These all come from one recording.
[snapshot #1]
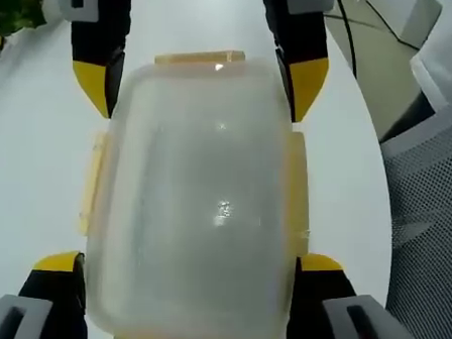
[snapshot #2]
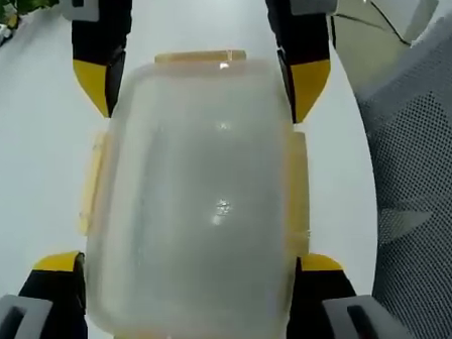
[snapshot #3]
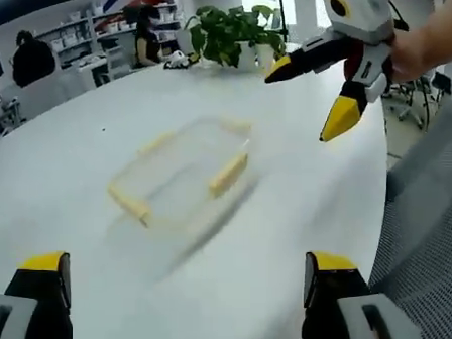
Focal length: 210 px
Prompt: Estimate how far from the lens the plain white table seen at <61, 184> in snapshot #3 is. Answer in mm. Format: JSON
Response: {"estimate_mm": 308}

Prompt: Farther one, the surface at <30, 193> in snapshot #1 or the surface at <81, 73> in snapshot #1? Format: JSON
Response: {"estimate": "surface at <30, 193> in snapshot #1"}

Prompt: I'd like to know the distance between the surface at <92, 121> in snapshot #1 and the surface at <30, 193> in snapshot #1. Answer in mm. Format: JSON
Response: {"estimate_mm": 122}

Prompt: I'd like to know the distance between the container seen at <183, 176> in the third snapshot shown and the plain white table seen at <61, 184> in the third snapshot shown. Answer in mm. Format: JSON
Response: {"estimate_mm": 238}

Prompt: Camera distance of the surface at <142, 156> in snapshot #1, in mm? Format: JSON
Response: {"estimate_mm": 163}

